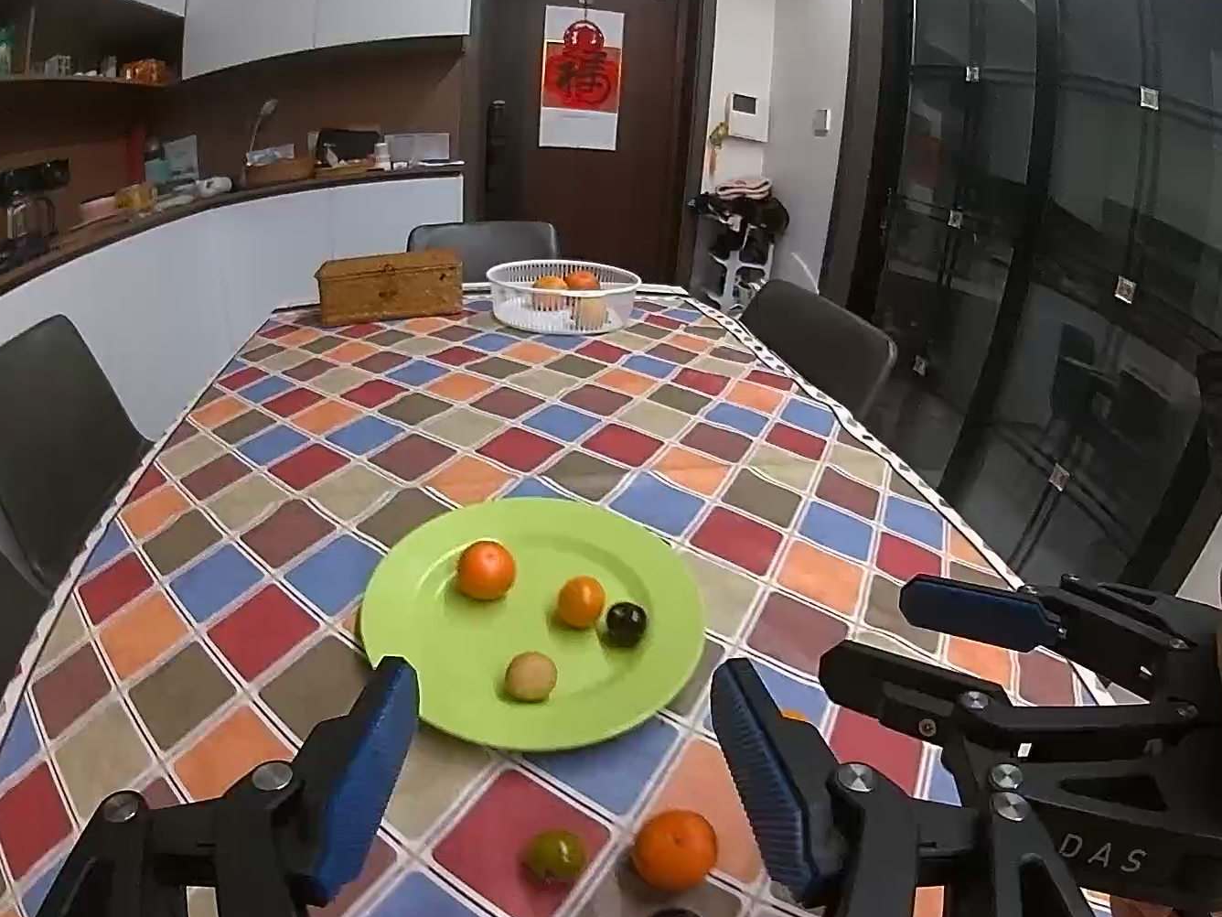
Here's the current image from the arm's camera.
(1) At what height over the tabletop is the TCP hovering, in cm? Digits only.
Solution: 16.8
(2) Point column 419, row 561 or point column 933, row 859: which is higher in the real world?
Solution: point column 933, row 859
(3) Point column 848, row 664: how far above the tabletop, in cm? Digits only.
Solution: 16.7
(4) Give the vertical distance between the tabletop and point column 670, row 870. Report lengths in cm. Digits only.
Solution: 2.7
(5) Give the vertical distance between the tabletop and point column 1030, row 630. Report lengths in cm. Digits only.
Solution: 17.5
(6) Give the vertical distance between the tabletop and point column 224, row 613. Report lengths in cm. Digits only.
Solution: 0.0
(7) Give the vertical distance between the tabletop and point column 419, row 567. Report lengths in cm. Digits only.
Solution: 1.6
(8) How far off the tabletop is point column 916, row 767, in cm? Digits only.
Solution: 0.0
